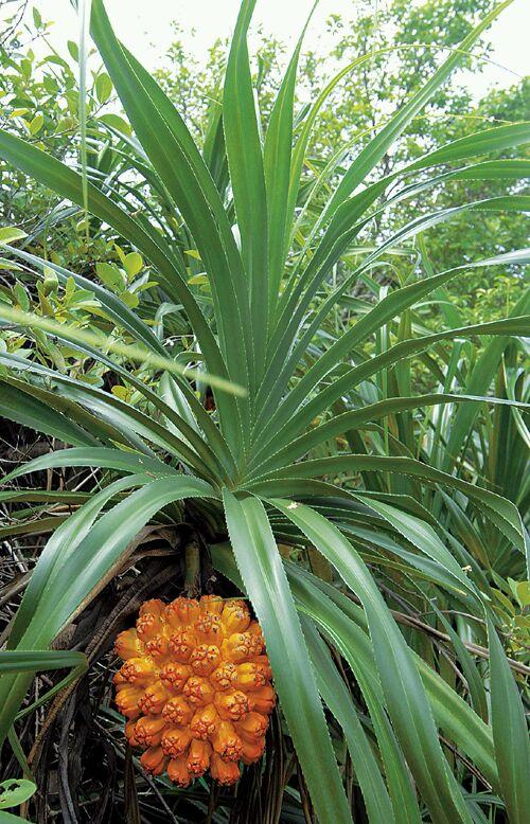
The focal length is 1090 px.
depth reading for the long strap-shaped leaf near column 287, row 655:
1.14 m.
measured depth of pixel column 240, row 461:
1.47 m.
dist pixel column 118, row 598 to the long strap-shaped leaf near column 287, row 655:
0.37 m.
distance between pixel column 240, row 461 and pixel column 234, row 674:
0.31 m.
